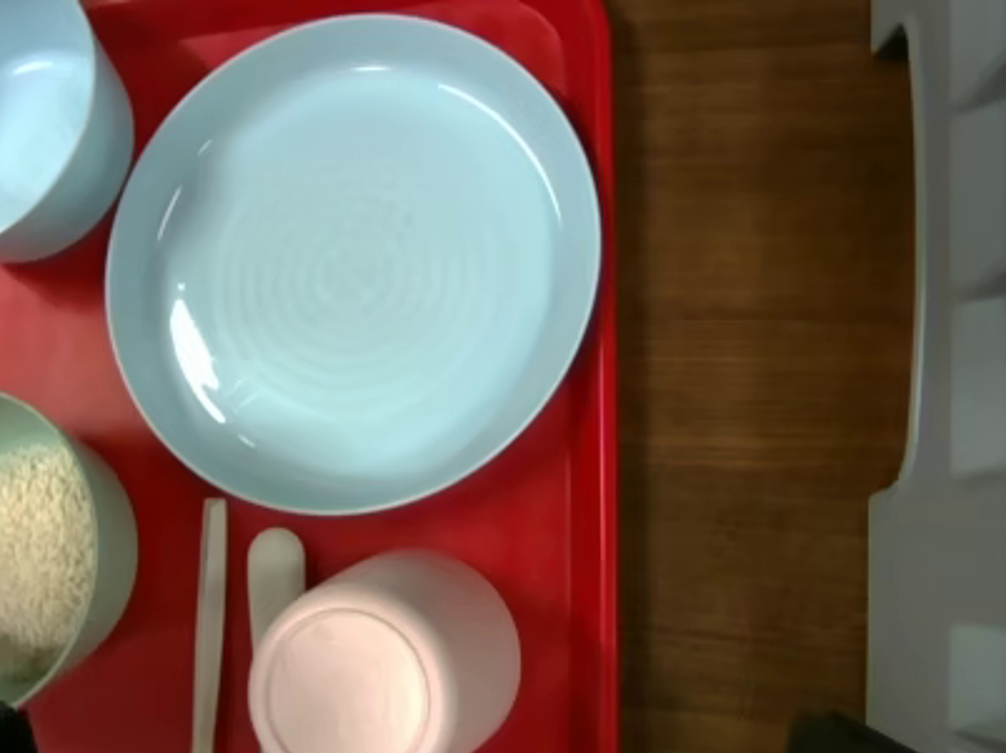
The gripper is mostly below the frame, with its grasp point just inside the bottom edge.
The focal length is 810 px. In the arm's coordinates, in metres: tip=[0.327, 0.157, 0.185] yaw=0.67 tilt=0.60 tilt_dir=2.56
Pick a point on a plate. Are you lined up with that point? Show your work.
Plate: at (354, 258)
Spot straight below the gripper: (527, 622)
Offset right in the picture ≈ -0.064 m
Offset up in the picture ≈ 0.135 m
Picture right, in the arm's axes = (cos(yaw), sin(yaw)) = (cos(0.67), sin(0.67)) = (0.784, 0.621)
Picture up, in the arm's axes = (-sin(yaw), cos(yaw)) = (-0.621, 0.784)
Move = offset right × picture right + offset up × picture up = -0.064 × (0.784, 0.621) + 0.135 × (-0.621, 0.784) = (-0.134, 0.066) m
New position = tip + move = (0.327, 0.157) + (-0.134, 0.066) = (0.193, 0.223) m
Length of the move = √((-0.134)² + 0.066²) = 0.149 m
Lined up (within 0.02 m)? 0.149 ≥ 0.02, so no
